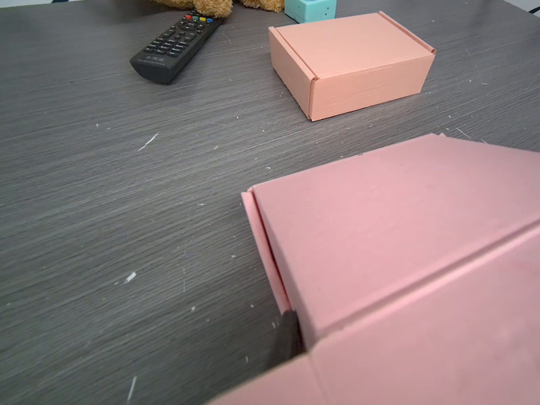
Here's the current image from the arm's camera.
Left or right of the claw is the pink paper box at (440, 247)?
Right
